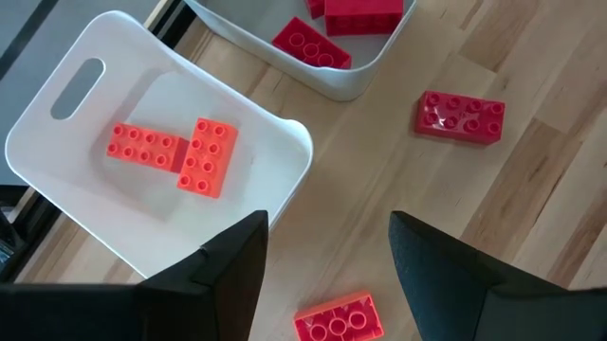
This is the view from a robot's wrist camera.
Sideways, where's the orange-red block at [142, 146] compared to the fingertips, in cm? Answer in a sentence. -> Seen from the wrist camera, the orange-red block at [142, 146] is offset from the fingertips by 15.1 cm left.
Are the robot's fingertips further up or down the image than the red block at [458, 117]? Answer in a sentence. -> The robot's fingertips are further down in the image.
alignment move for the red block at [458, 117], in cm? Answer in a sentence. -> In the wrist camera view, aligning the jaws with the red block at [458, 117] takes a move of 11.2 cm right and 1.4 cm up.
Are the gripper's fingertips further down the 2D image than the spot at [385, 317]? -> No.
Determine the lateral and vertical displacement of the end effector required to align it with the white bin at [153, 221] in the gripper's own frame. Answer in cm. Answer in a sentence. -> The in-plane displacement from the gripper axis to the white bin at [153, 221] amounts to 14.9 cm left and 8.0 cm down.
